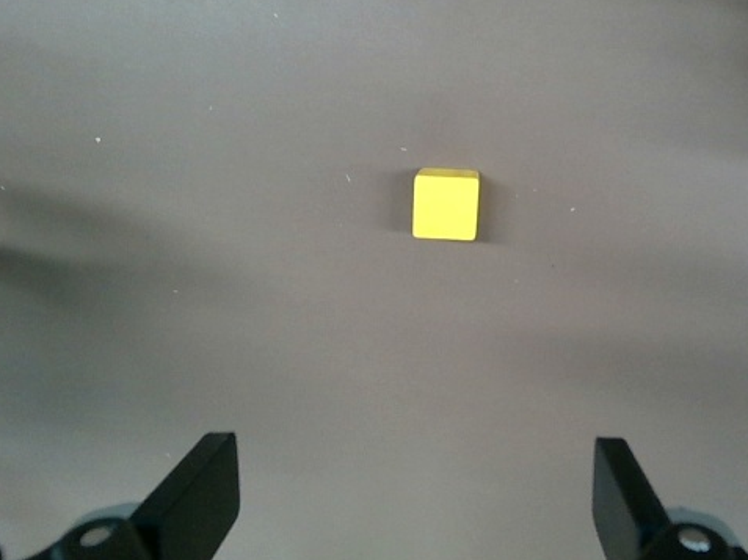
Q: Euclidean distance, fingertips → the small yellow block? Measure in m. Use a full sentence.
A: The distance from the fingertips to the small yellow block is 0.320 meters.
